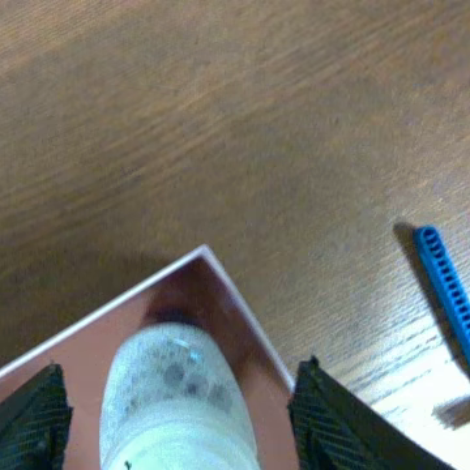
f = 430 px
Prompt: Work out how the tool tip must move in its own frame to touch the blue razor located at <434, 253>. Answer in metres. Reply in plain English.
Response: The hand-frame displacement from the fingertips to the blue razor located at <434, 253> is 0.137 meters right, 0.037 meters down and 0.131 meters forward.

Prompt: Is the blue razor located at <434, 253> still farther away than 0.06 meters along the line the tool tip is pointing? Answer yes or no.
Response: Yes.

